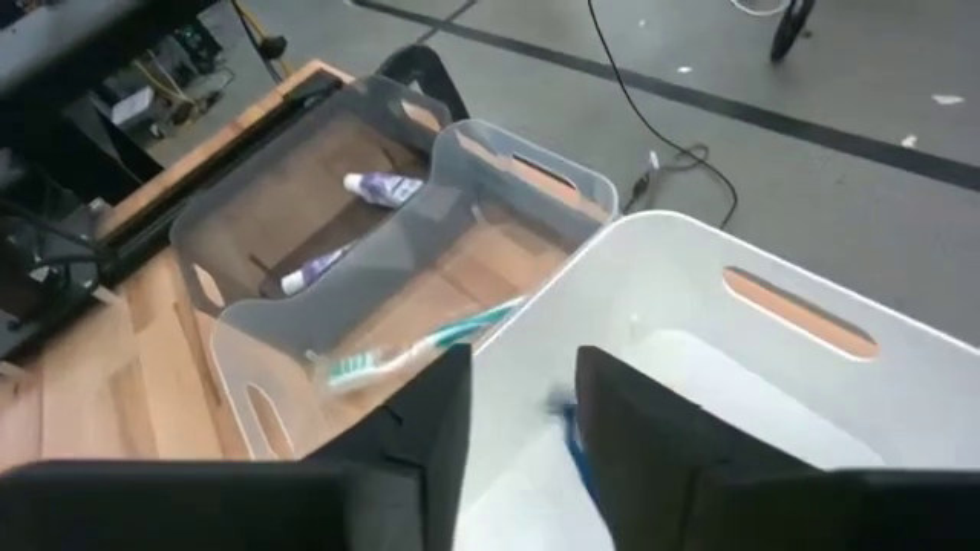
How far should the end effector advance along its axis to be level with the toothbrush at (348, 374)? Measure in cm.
18 cm
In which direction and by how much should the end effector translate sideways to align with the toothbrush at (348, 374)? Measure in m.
0.10 m to the left
